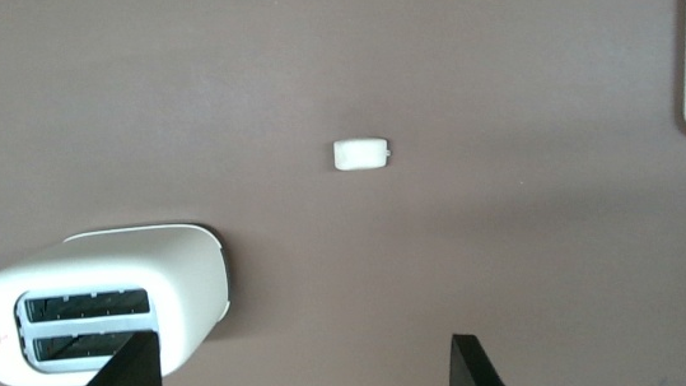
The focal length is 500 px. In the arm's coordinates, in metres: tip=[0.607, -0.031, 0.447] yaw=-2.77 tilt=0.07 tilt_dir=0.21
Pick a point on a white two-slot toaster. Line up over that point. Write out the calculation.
White two-slot toaster: pixel (103, 301)
Going straight down, the gripper lands at: (353, 199)
Offset right in the image ≈ -0.256 m
Offset up in the image ≈ -0.088 m
Image right, in the arm's axes = (cos(yaw), sin(yaw)) = (cos(-2.77), sin(-2.77)) = (-0.932, -0.363)
Image up, in the arm's axes = (-sin(yaw), cos(yaw)) = (0.363, -0.932)
Move = offset right × image right + offset up × image up = -0.256 × (-0.932, -0.363) + (-0.088) × (0.363, -0.932) = (0.207, 0.175) m
Target = tip + move = (0.607, -0.031) + (0.207, 0.175) = (0.814, 0.144) m
Length of the move = √(0.207² + 0.175²) = 0.271 m
Lined up to begin with (within 0.02 m)? 0.271 ≥ 0.02, so no
